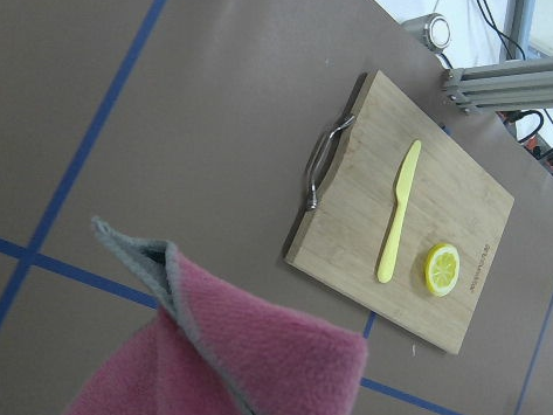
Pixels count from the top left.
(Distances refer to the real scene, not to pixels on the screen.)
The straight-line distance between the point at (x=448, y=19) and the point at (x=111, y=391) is 82 cm.
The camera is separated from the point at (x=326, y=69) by 59 cm.
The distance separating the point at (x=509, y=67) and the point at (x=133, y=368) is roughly 58 cm.
